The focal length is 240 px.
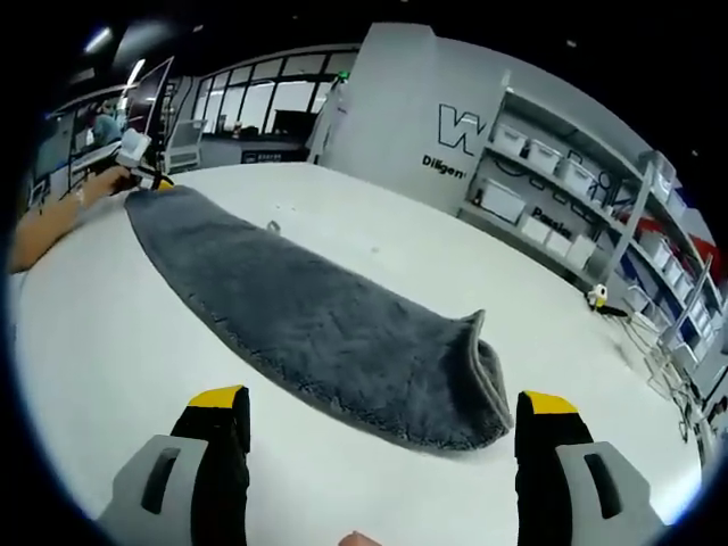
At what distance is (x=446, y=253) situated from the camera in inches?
20.14

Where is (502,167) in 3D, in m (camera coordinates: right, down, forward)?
(1.283, -1.176, 2.013)

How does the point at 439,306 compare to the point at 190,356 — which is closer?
the point at 190,356

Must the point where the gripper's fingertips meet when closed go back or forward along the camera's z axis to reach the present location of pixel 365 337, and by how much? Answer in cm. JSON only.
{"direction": "forward", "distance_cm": 9.2}

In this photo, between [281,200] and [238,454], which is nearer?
[238,454]

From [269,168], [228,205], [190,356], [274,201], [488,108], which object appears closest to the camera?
[190,356]

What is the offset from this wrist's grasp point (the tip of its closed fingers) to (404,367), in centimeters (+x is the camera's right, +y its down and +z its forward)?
(1.3, 1.8, 7.1)

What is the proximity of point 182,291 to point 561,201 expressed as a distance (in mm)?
2825

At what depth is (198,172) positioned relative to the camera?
56.3 centimetres

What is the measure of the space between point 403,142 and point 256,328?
2663 mm

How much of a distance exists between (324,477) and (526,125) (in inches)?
111.00

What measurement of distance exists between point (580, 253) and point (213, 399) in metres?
2.489

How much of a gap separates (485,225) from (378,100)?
1.820m

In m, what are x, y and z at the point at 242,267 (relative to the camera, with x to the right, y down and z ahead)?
(-0.152, -0.017, 0.244)

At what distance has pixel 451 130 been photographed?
2.081m

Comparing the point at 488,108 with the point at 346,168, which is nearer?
the point at 488,108

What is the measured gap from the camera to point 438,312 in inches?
12.22

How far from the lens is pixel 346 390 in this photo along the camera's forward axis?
0.540ft

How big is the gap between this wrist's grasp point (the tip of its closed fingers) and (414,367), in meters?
0.081

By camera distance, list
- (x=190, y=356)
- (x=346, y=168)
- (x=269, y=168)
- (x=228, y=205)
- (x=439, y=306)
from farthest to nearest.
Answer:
(x=346, y=168) > (x=269, y=168) > (x=228, y=205) > (x=439, y=306) > (x=190, y=356)

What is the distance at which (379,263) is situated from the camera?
1.231 feet

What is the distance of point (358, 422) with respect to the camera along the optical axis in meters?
0.154

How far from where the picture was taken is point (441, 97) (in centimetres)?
194.2

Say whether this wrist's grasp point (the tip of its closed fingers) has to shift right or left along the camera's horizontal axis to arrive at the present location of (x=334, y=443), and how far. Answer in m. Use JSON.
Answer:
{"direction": "left", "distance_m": 0.040}

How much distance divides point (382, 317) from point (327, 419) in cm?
12.3

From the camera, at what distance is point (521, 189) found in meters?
2.014

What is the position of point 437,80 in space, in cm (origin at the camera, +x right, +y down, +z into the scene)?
(66.1, -219.9, 185.5)
